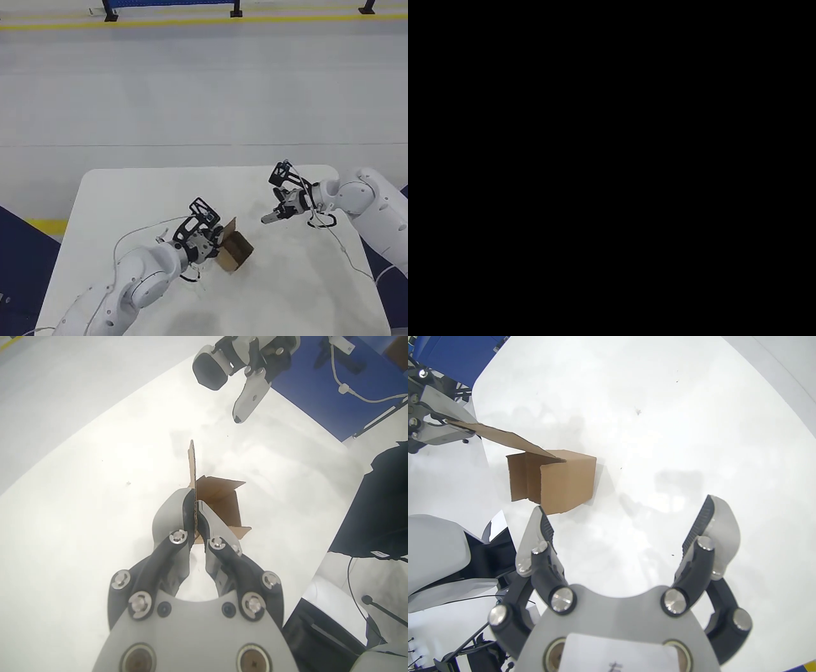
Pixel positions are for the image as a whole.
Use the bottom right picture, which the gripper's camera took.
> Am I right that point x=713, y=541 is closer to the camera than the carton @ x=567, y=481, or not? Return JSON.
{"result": true}
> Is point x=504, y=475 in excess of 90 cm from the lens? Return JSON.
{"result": false}
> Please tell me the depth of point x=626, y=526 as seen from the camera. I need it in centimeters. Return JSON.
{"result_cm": 27.2}
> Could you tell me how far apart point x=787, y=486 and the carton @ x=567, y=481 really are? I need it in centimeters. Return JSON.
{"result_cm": 30.7}
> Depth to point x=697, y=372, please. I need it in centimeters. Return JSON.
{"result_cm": 24.5}
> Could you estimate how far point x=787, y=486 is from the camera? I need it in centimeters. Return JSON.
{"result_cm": 19.8}
